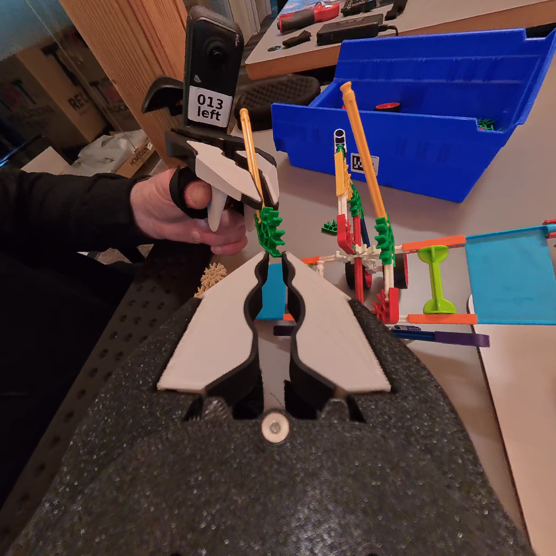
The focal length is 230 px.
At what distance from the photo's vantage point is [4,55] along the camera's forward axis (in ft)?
5.90

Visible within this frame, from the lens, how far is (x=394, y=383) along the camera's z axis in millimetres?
64

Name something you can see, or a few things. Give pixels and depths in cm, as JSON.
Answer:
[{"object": "yellow rod", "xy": [252, 156], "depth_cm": 15.6}, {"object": "blue bin", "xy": [421, 156], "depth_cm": 27.4}, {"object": "green connector", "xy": [269, 231], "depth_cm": 13.9}, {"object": "wheeled toy model", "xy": [376, 255], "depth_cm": 17.2}]

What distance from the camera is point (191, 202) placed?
0.605ft

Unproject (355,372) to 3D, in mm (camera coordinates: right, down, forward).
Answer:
(22, 27, 67)

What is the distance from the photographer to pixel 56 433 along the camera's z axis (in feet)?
0.76

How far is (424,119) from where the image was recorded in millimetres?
240

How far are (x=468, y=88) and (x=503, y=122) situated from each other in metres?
0.08

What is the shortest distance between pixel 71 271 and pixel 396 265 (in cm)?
41.3

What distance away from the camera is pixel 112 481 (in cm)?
4.3

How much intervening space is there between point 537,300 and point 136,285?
384 mm

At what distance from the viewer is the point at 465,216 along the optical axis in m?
0.28

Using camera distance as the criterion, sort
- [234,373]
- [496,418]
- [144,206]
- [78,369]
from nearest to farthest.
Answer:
[234,373] → [496,418] → [144,206] → [78,369]

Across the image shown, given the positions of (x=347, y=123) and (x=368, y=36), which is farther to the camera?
(x=368, y=36)

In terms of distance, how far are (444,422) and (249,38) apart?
5.42 meters

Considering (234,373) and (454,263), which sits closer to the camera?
(234,373)

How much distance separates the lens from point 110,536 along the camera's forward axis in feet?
0.12

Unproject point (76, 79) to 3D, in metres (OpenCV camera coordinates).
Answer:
(-1.911, -1.886, 2.213)
